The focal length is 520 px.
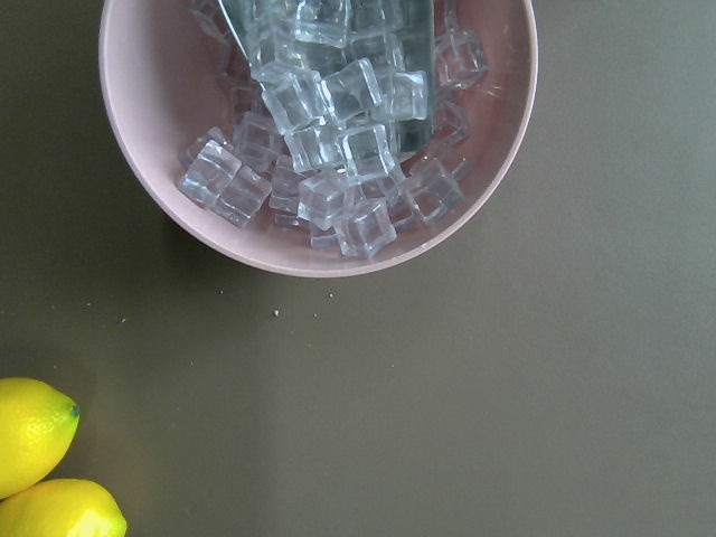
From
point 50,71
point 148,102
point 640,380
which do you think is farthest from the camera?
point 640,380

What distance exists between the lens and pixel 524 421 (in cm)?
35.0

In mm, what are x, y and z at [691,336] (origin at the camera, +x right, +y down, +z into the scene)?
(226, 47, 350)

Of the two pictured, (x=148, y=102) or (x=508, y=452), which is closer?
(x=148, y=102)

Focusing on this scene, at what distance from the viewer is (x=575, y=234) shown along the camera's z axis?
1.127 feet

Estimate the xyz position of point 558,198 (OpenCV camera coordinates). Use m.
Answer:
(0.132, -0.045, 0.342)

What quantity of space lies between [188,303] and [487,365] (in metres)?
0.202

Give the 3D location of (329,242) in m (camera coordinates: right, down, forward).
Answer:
(-0.016, -0.013, 0.279)

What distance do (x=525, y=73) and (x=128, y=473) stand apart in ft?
1.119

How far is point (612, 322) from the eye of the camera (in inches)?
13.70

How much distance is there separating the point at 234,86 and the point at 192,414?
0.211 meters

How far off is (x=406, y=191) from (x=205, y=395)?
0.632 feet

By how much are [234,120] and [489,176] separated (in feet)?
0.516

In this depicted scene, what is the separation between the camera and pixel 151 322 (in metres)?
0.338

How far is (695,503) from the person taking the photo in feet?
1.173

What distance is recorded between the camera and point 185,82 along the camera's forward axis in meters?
0.287

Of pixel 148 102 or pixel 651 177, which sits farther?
pixel 651 177

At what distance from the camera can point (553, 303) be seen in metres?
0.346

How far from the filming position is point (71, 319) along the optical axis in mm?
336

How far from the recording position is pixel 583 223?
34.3 centimetres

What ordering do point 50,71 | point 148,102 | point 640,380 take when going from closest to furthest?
point 148,102, point 50,71, point 640,380

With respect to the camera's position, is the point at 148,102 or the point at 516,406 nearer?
the point at 148,102

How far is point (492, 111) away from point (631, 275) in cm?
16.1
